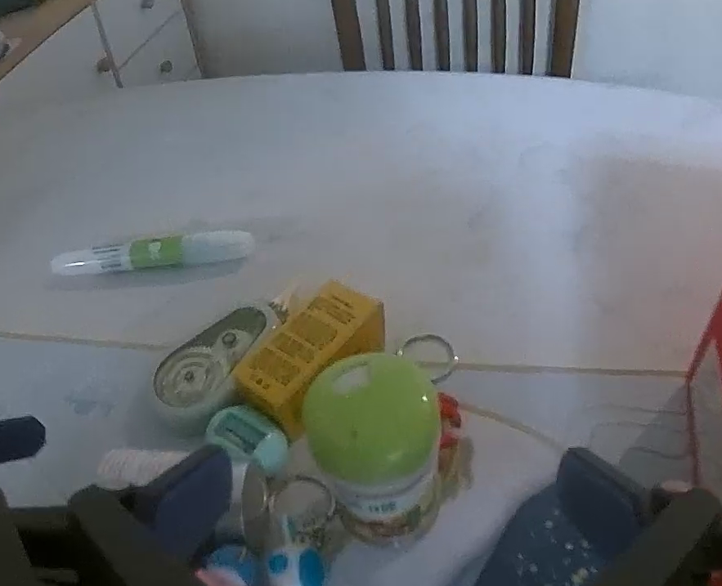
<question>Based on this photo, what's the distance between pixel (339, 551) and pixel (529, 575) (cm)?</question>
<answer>7.9</answer>
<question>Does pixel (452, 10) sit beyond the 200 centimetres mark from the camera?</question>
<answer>nope</answer>
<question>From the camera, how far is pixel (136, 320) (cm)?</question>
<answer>34.5</answer>
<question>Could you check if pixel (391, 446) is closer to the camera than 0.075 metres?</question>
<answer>nope</answer>
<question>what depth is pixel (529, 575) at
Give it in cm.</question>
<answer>22.0</answer>
